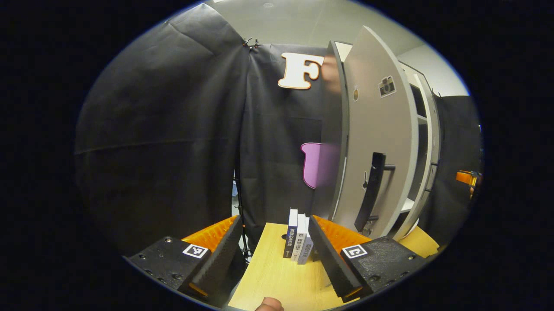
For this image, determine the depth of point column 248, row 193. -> 28.9 inches
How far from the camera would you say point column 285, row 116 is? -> 27.4 inches
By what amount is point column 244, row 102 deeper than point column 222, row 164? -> 3.9 inches
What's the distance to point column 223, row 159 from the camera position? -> 21.6 inches
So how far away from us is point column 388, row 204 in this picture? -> 5.7 inches
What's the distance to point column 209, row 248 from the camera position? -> 2.8 inches
